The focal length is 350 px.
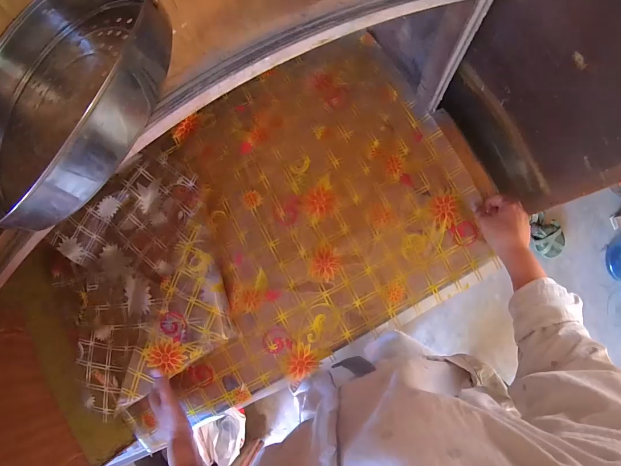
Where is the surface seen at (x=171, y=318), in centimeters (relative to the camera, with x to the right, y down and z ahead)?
(-22.6, 12.9, 51.9)

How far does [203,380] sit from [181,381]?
45mm

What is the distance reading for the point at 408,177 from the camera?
0.560 meters

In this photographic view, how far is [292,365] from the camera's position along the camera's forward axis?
0.535 m

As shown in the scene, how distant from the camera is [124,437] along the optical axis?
48.2 cm

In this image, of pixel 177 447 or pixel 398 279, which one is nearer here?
pixel 177 447

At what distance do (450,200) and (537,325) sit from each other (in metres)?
0.261

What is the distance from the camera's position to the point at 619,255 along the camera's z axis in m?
1.252

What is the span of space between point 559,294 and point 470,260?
191mm

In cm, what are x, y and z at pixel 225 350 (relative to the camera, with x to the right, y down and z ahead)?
(-14.6, 19.1, 55.3)

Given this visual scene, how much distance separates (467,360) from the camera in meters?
0.412

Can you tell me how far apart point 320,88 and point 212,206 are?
11.13 inches

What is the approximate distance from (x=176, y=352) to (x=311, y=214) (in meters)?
0.309

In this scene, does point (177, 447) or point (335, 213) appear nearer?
point (177, 447)

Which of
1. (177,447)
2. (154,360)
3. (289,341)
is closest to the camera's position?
(177,447)

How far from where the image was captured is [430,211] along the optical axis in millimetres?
548

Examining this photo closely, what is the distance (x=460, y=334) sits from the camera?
1.390 m

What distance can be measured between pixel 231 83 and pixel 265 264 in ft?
1.101

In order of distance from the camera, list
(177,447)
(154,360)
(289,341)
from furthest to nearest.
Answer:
(289,341) → (154,360) → (177,447)

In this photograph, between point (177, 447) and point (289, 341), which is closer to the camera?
point (177, 447)

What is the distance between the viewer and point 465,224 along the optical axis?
54.0cm

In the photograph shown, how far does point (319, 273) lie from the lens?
552mm

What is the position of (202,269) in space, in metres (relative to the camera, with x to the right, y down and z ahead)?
(-0.179, 0.056, 0.556)
